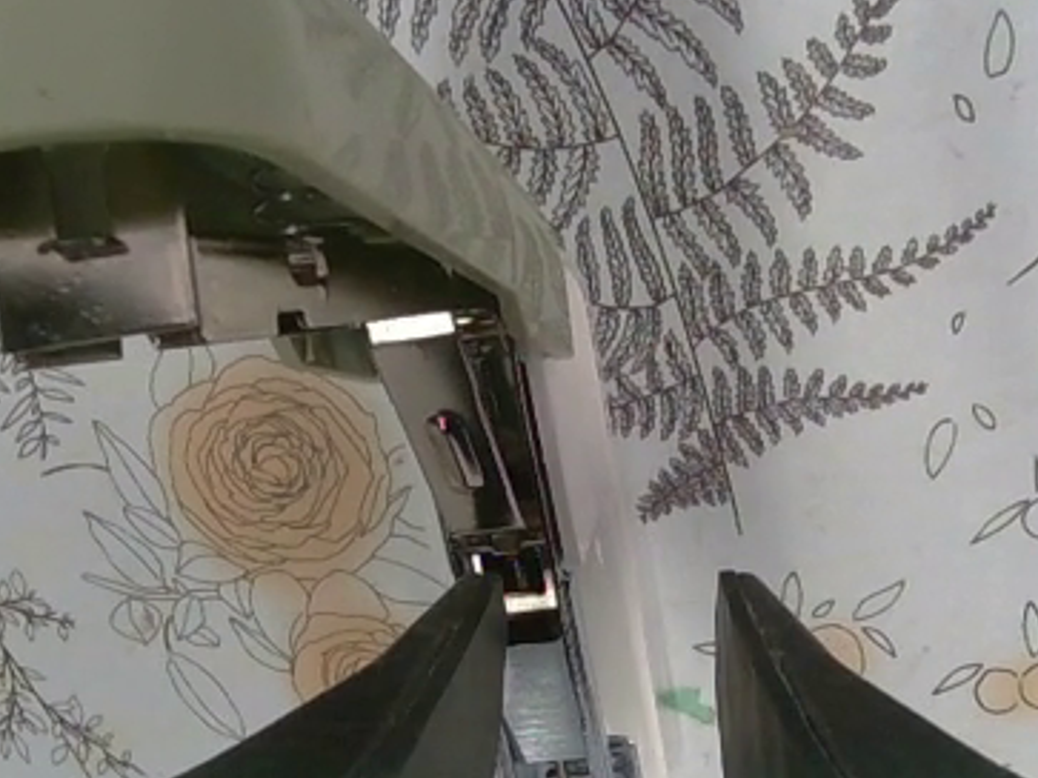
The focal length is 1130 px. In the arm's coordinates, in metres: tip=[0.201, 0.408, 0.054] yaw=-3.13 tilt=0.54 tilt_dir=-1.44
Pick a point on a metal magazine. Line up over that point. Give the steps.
Metal magazine: at (536, 702)
Going straight down, the gripper lands at: (625, 505)
Offset right in the image ≈ -0.012 m
Offset up in the image ≈ -0.024 m
Image right, in the arm's axes = (cos(yaw), sin(yaw)) = (cos(-3.13), sin(-3.13)) = (-1.000, -0.012)
Image up, in the arm's axes = (-sin(yaw), cos(yaw)) = (0.012, -1.000)
Move = offset right × image right + offset up × image up = -0.012 × (-1.000, -0.012) + (-0.024) × (0.012, -1.000) = (0.012, 0.024) m
New position = tip + move = (0.201, 0.408) + (0.012, 0.024) = (0.213, 0.432) m
Length of the move = √(0.012² + 0.024²) = 0.027 m
Lined up already (within 0.02 m)? 0.027 ≥ 0.02, so no
